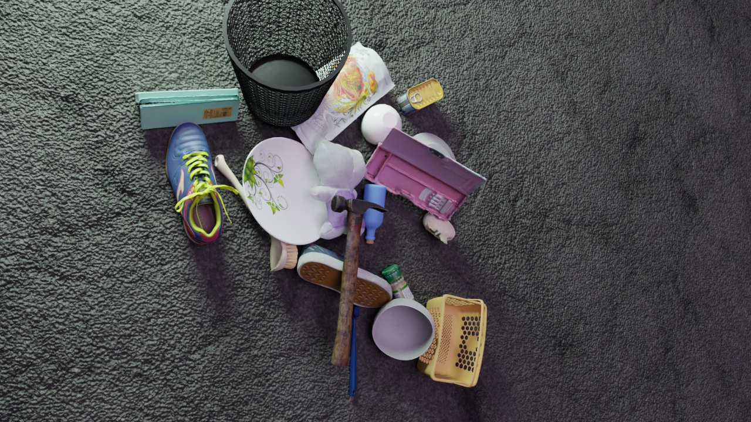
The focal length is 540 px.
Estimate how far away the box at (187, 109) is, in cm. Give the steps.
Opposite edges: (139, 111), (239, 101)
True size ≈ 19.6 cm
Size in pixels = √((239 - 139)² + (111 - 101)²) = 100 px
Distance = focal length × true size / size in pixels = 540 × 19.6 / 100 = 105.8 cm
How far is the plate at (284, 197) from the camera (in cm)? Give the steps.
Opposite edges: (285, 137), (285, 242)
True size ≈ 21.8 cm
Size in pixels = 242 - 137 = 105 px
Distance = focal length × true size / size in pixels = 540 × 21.8 / 105 = 112.1 cm
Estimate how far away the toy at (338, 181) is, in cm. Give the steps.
Opposite edges: (344, 146), (321, 238)
True size ≈ 20.1 cm
Size in pixels = √((344 - 321)² + (238 - 146)²) = 95 px
Distance = focal length × true size / size in pixels = 540 × 20.1 / 95 = 114.3 cm
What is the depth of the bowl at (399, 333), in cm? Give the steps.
Opposite edges: (372, 329), (435, 329)
True size ≈ 13.7 cm
Size in pixels = 435 - 372 = 63 px
Distance = focal length × true size / size in pixels = 540 × 13.7 / 63 = 117.4 cm
